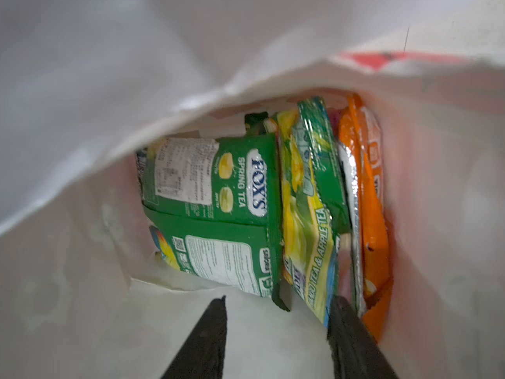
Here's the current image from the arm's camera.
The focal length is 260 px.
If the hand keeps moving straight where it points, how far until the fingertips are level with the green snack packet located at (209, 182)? 10.8 cm
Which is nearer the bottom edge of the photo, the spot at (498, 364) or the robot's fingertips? the spot at (498, 364)
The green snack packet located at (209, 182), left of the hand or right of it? left
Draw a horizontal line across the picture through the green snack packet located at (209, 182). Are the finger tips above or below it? below
